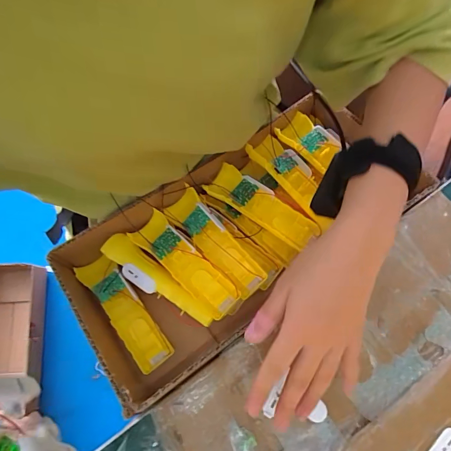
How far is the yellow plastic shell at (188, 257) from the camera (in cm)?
42.8
